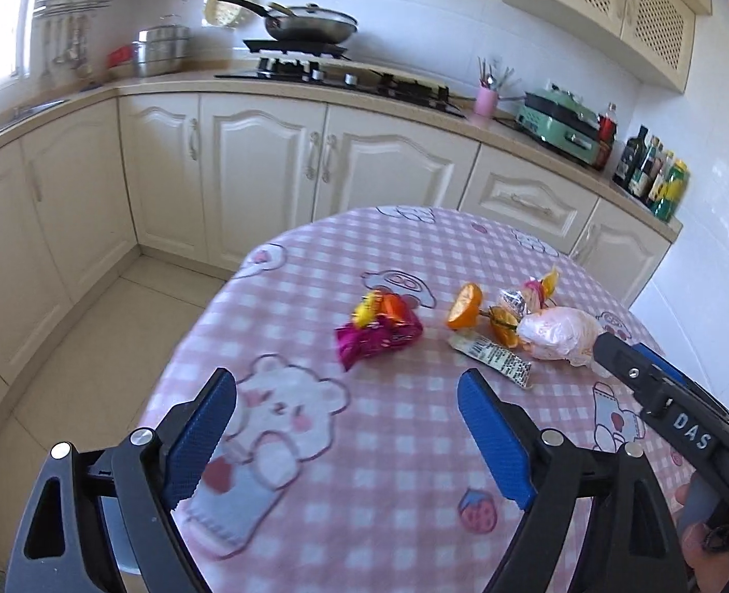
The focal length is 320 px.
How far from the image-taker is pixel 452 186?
0.803m

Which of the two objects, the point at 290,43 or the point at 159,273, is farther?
the point at 159,273

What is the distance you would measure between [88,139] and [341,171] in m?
0.884

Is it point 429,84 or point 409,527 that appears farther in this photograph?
point 429,84

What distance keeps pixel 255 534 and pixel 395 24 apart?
1442 mm

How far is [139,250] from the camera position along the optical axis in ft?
3.840

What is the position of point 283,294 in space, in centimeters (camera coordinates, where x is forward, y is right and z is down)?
(25.2, -6.5, -0.1)

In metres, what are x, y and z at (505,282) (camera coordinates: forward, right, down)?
(0.334, 0.158, -0.015)

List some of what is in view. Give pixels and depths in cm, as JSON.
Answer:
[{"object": "pink checked tablecloth", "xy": [398, 441], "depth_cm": 18.2}, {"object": "magenta wrapper", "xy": [376, 336], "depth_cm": 21.4}]

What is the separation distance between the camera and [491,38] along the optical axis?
0.884 meters

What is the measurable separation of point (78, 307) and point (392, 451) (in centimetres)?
129.3

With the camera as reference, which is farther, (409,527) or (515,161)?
(515,161)

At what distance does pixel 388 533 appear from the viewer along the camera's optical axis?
13.7cm

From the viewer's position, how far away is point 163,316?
1.012m

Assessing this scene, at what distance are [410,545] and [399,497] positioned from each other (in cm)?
3.0

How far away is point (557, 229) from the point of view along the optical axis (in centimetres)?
81.3

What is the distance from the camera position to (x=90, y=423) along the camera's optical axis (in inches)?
25.35

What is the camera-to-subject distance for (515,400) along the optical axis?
0.718ft
